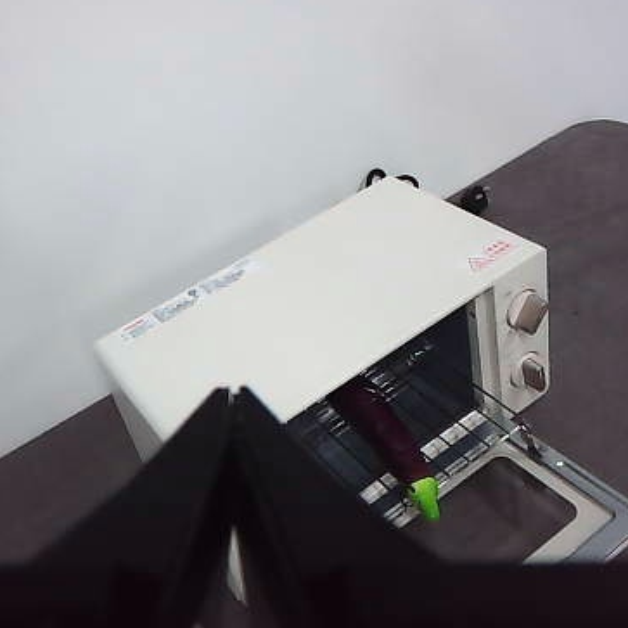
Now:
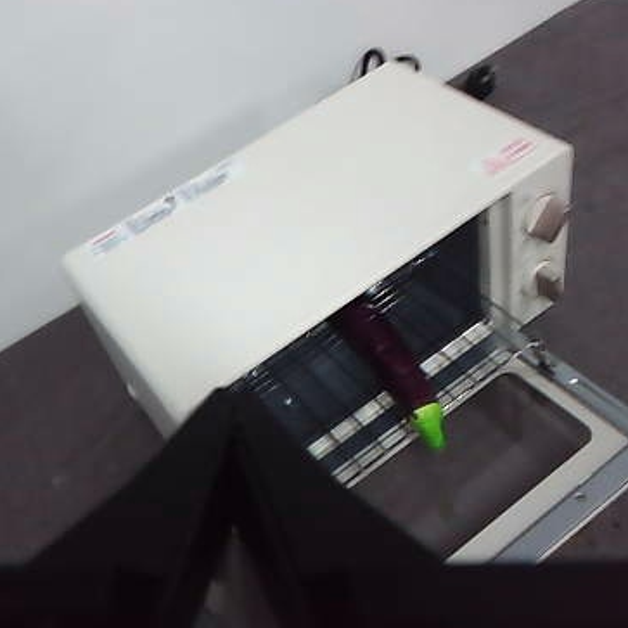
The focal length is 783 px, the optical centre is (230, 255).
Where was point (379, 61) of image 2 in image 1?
[381, 177]
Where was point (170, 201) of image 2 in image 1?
[192, 294]
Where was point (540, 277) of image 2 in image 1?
[526, 368]
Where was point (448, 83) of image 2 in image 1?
[445, 200]
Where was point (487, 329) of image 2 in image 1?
[481, 417]
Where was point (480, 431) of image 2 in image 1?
[477, 513]
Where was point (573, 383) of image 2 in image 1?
[559, 465]
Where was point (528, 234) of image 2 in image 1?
[511, 326]
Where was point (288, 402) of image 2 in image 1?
hidden
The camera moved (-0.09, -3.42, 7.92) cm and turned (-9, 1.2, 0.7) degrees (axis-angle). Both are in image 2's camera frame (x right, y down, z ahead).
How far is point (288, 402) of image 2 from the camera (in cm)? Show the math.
Same point in image 1: hidden, so can't triangulate
Depth by eye ≈ 69.1 cm
